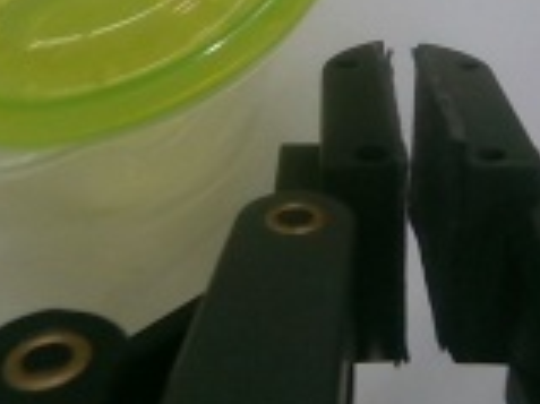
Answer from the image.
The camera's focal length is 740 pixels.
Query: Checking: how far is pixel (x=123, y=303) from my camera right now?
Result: 17 cm
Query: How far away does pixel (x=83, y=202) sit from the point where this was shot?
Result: 18 cm
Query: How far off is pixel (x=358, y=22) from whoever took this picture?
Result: 20 cm
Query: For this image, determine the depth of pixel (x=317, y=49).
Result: 20 cm
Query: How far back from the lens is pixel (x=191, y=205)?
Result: 18 cm
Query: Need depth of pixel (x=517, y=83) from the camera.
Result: 19 cm
